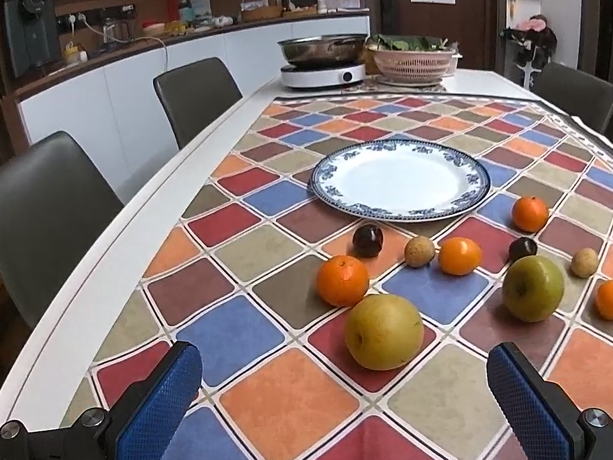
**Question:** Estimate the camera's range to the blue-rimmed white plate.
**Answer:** Measured from the camera, the blue-rimmed white plate is 42.3 cm away.

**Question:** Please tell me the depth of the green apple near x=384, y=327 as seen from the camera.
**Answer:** The distance between the camera and the green apple near x=384, y=327 comes out to 19.6 cm.

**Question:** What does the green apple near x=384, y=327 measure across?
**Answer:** The true width of the green apple near x=384, y=327 is 4.8 cm.

